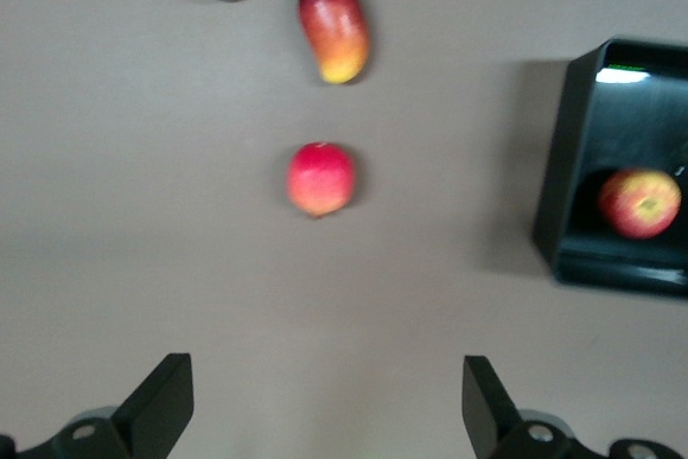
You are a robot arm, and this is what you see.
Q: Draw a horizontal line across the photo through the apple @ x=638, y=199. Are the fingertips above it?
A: No.
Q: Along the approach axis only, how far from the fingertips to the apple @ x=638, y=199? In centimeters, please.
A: About 32 cm.
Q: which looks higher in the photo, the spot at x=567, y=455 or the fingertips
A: The fingertips are higher in the photo.
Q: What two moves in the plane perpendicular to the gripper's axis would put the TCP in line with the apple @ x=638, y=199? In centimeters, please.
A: You'd move 30 cm to the right and 4 cm up.
